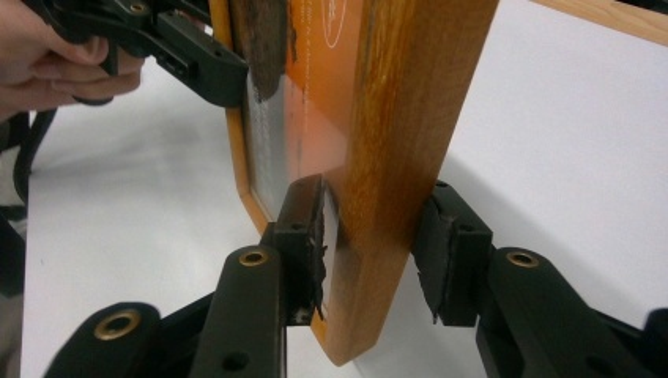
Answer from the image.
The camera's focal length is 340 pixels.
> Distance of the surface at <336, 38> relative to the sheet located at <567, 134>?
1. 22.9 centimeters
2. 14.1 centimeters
1
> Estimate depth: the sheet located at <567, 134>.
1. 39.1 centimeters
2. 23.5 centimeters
2
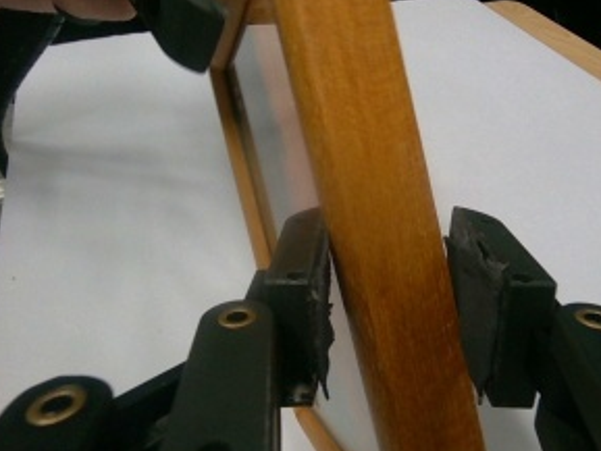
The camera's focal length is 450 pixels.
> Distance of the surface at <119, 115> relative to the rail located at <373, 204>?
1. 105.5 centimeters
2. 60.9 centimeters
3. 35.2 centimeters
3
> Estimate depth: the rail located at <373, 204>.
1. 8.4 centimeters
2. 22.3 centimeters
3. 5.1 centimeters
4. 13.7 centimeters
1
